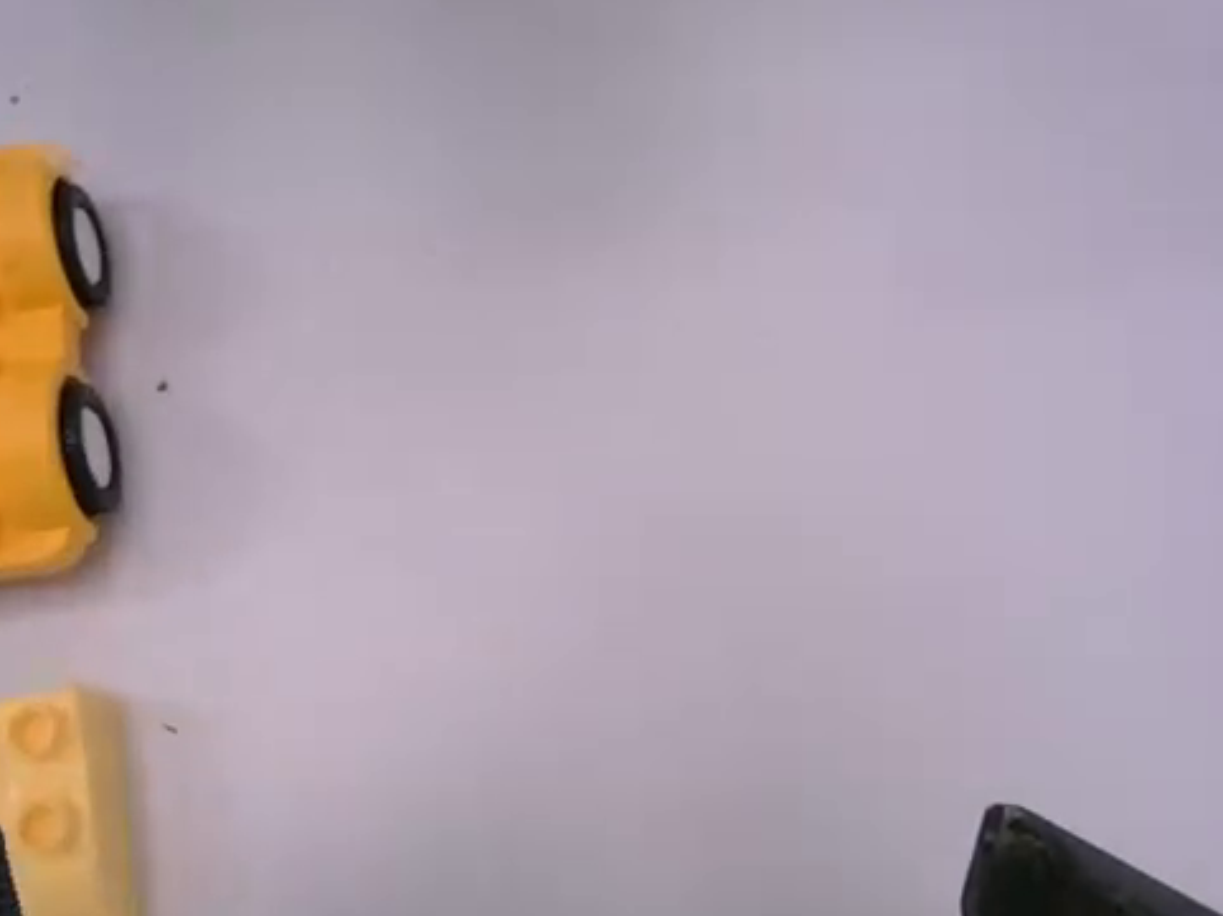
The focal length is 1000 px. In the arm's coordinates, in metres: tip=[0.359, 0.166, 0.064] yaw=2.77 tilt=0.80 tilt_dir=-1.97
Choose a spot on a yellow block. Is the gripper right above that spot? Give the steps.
Yellow block: pixel (29, 762)
Spot straight below the gripper: (473, 869)
Error right in the image ≈ -0.079 m
Error up in the image ≈ 0.018 m
Image right, in the arm's axes = (cos(yaw), sin(yaw)) = (cos(2.77), sin(2.77)) = (-0.932, 0.363)
Image up, in the arm's axes = (-sin(yaw), cos(yaw)) = (-0.363, -0.932)
Move = error right × image right + error up × image up = -0.079 × (-0.932, 0.363) + 0.018 × (-0.363, -0.932) = (0.067, -0.045) m
New position = tip + move = (0.359, 0.166) + (0.067, -0.045) = (0.426, 0.121) m
Distance to move = √(0.067² + (-0.045)²) = 0.081 m
Lined up (within 0.02 m)? 0.081 ≥ 0.02, so no
